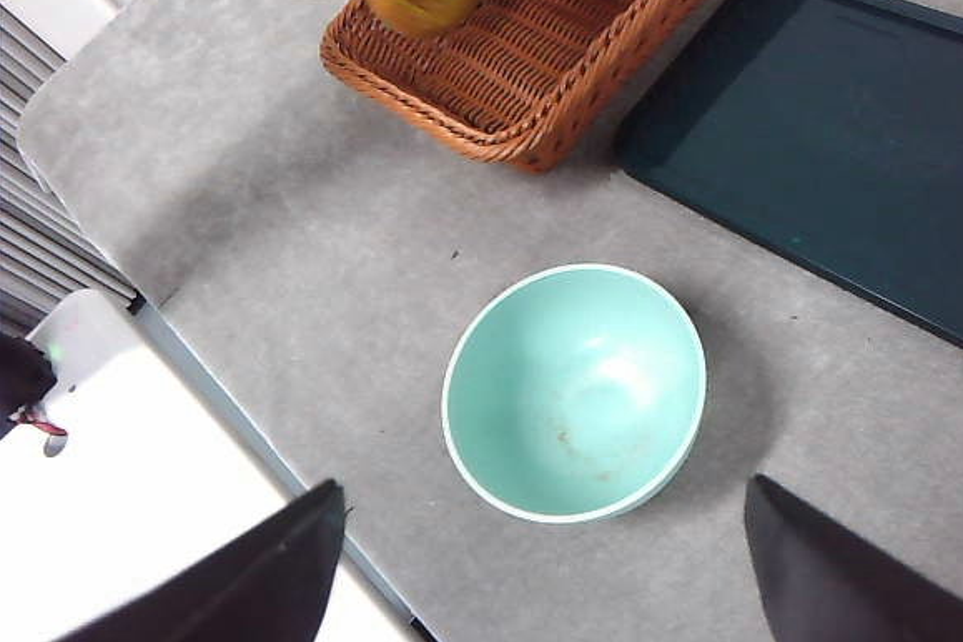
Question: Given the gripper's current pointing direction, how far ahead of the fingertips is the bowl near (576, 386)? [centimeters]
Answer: I'd say 24.2 cm.

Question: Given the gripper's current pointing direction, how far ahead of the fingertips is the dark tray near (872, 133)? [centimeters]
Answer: I'd say 29.2 cm.

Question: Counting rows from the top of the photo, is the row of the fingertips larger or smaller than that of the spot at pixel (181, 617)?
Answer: The row number is smaller for the fingertips.

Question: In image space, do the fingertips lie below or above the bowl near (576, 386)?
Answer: In the photo, the fingertips are below the bowl near (576, 386).

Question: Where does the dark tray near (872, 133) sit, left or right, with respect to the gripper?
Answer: Right for the dark tray near (872, 133).

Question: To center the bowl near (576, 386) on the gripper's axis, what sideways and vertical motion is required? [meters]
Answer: It's 0.016 m right and 0.098 m down.

